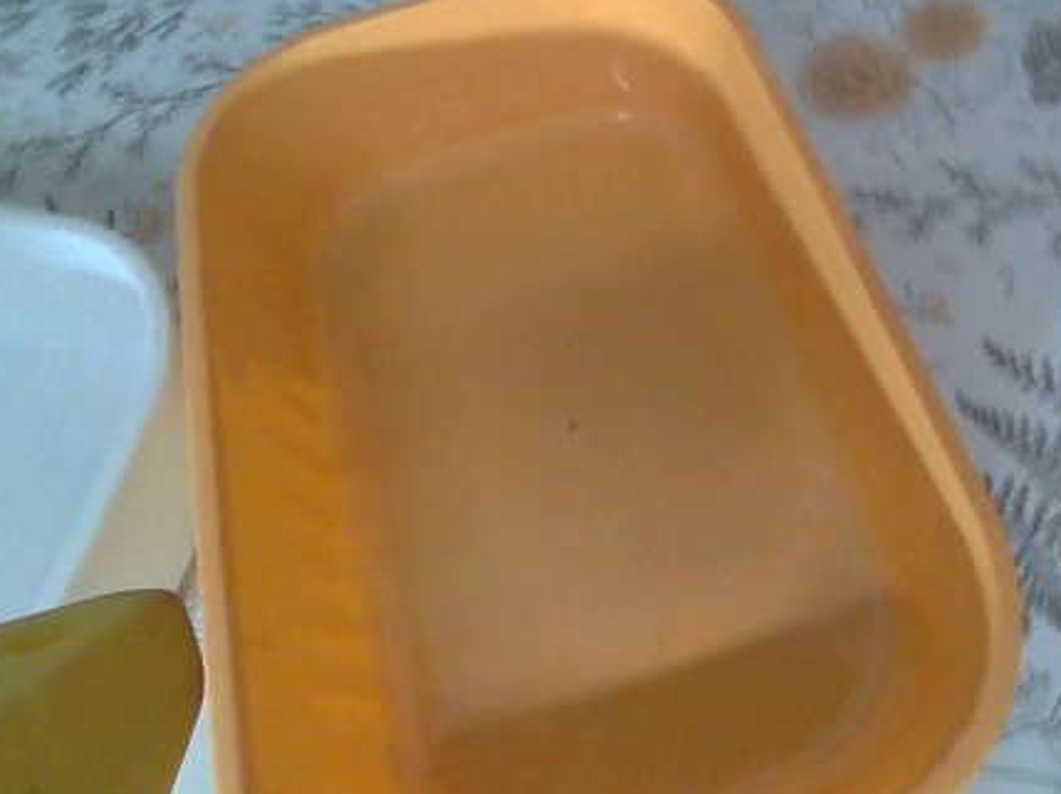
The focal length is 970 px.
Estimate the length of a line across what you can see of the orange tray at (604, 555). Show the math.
True size ~ 16.8 cm
Edge pixels: (195, 444), (935, 393)
Size in pixels = sqrt((935 - 195)**2 + (444 - 393)**2) = 742 px
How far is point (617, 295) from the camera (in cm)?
30.3
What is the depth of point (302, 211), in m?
0.308
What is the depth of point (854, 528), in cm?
25.9
